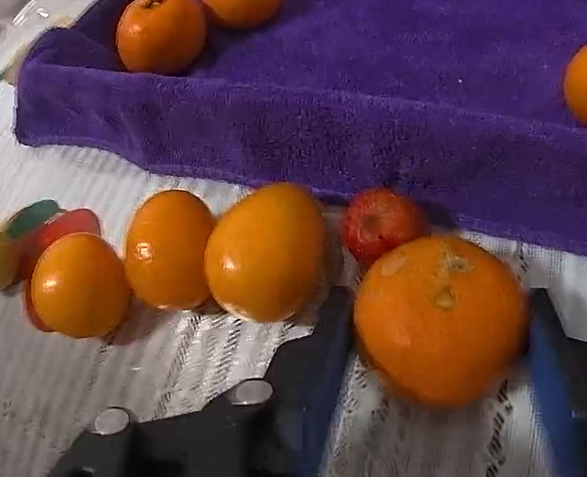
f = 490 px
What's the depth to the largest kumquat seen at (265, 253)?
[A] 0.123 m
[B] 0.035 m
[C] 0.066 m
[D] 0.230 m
[A] 0.123 m
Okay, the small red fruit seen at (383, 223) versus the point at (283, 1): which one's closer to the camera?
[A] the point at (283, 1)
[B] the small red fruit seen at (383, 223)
[B] the small red fruit seen at (383, 223)
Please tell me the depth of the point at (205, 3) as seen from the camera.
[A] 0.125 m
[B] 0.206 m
[B] 0.206 m
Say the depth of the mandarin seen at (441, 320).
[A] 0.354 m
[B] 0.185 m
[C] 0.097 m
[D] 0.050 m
[C] 0.097 m
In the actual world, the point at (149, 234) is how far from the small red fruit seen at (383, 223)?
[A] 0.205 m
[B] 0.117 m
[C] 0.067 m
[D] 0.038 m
[C] 0.067 m
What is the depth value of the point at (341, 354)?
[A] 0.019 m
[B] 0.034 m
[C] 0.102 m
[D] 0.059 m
[C] 0.102 m
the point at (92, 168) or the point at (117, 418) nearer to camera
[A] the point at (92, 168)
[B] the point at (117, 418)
[B] the point at (117, 418)
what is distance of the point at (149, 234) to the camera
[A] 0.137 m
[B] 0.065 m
[A] 0.137 m
